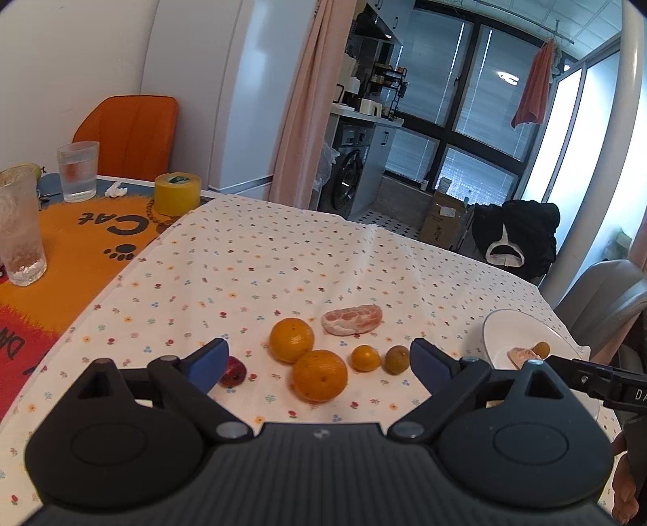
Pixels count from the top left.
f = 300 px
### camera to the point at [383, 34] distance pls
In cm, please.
170.3

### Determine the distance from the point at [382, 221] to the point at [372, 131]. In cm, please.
92.2

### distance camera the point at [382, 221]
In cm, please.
268.7

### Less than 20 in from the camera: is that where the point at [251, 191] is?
nope

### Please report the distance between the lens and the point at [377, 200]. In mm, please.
2857

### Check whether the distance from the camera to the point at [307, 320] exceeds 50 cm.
nope

